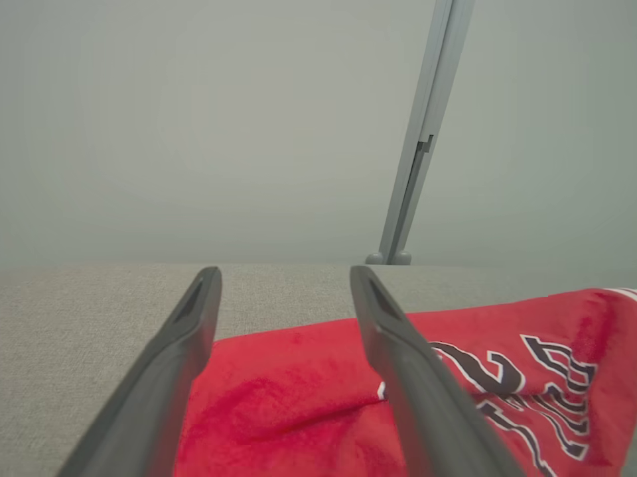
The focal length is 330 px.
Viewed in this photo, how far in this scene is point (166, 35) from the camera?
1.677 feet

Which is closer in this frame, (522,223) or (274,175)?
(274,175)

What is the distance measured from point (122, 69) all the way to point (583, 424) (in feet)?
2.302

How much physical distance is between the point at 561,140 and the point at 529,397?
2.298 ft

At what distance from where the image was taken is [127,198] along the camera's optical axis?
1.991 ft

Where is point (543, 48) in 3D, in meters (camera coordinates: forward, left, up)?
(0.630, -0.415, 0.351)

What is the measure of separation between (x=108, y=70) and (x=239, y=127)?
0.229 metres

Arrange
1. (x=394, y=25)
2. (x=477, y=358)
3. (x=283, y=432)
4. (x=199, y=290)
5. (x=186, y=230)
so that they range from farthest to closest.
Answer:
1. (x=186, y=230)
2. (x=394, y=25)
3. (x=477, y=358)
4. (x=283, y=432)
5. (x=199, y=290)

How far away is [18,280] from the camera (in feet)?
1.107

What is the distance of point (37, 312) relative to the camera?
0.282 metres

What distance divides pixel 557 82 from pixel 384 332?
805mm

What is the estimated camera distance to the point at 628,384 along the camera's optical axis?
8.32 inches

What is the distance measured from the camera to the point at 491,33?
60.7cm

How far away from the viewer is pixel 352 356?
22.9 centimetres

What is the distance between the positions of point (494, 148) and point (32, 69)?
86.0 cm

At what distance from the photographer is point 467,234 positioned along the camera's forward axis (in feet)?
2.617

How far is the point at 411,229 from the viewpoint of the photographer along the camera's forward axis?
0.770 metres

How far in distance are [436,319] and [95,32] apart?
63.2 centimetres

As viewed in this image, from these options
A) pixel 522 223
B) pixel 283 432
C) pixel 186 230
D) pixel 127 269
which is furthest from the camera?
pixel 522 223

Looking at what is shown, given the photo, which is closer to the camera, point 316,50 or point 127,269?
point 127,269

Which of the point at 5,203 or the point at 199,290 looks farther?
the point at 5,203

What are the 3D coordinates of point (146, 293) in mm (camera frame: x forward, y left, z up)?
(327, 180, -58)

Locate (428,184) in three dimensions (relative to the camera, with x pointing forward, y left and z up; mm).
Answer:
(724, -236, 115)
